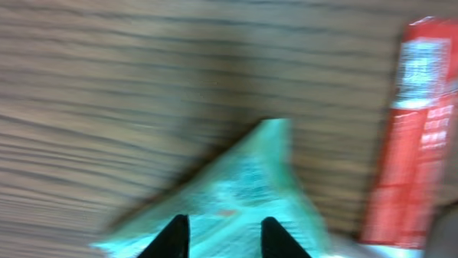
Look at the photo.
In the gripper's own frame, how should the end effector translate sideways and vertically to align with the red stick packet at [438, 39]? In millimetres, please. right 105 millimetres, then up 64 millimetres
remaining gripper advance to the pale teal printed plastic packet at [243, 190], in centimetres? 3.9 centimetres
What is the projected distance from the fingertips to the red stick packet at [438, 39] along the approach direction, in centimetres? 6.0 centimetres
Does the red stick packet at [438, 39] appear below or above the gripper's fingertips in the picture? above
